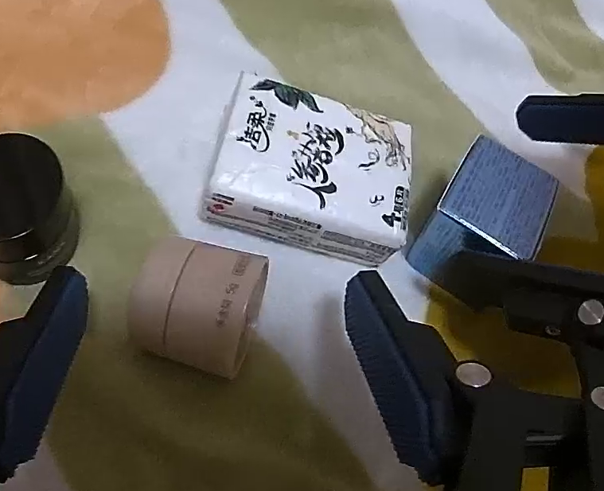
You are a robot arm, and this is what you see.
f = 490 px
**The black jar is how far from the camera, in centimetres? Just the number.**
10.6

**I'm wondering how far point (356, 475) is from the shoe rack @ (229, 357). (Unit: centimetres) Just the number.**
no shoe rack in view

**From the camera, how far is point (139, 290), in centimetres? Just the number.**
11.4

